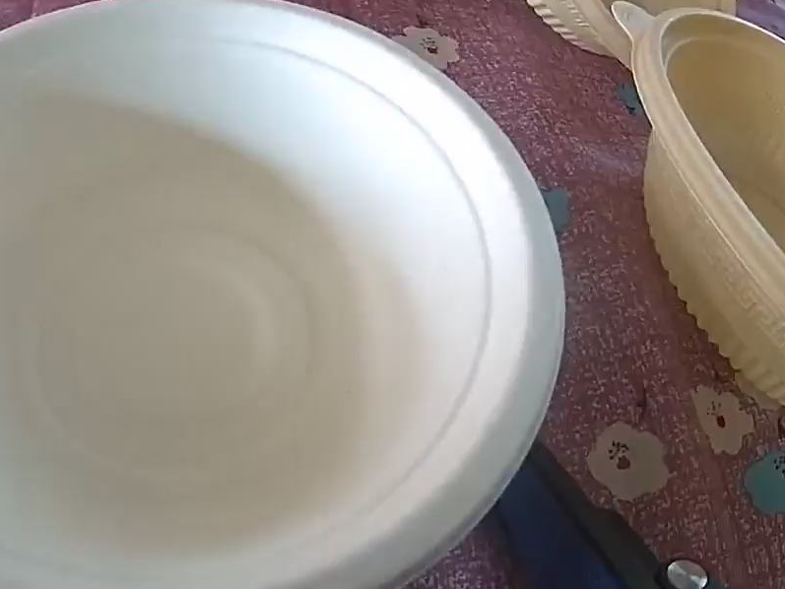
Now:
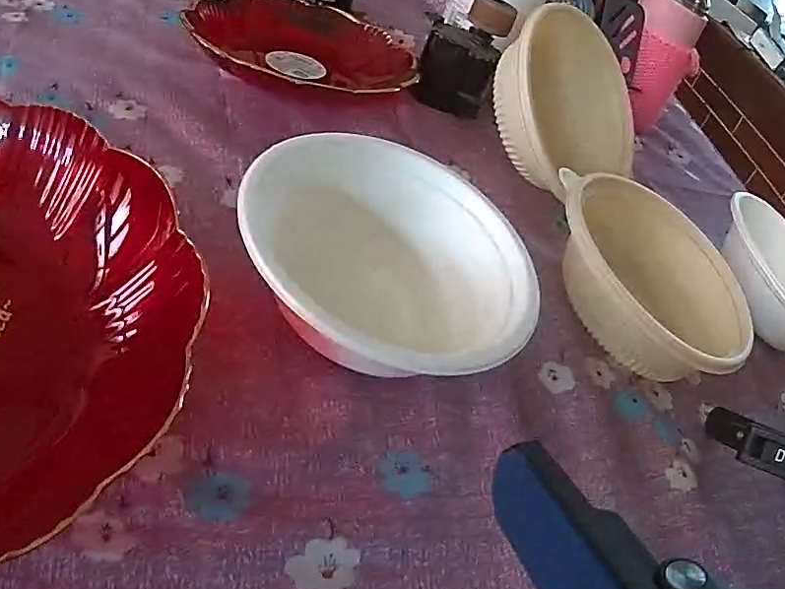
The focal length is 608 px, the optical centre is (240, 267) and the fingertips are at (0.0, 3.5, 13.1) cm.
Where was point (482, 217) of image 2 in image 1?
[417, 108]
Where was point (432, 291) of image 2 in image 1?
[342, 288]
